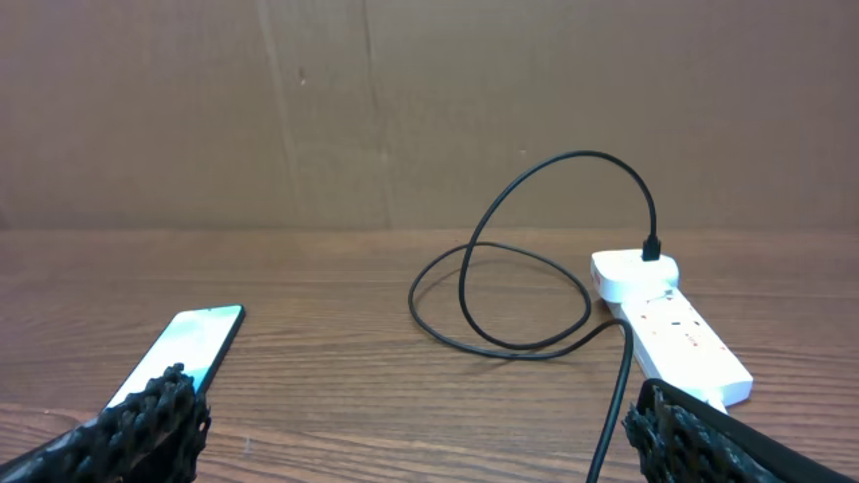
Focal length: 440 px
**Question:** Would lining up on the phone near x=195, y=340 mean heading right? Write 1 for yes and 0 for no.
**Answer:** 0

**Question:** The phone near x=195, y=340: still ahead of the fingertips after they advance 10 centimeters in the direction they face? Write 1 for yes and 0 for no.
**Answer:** 1

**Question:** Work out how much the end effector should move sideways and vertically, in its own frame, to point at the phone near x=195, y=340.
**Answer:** left 22.7 centimeters / down 19.4 centimeters

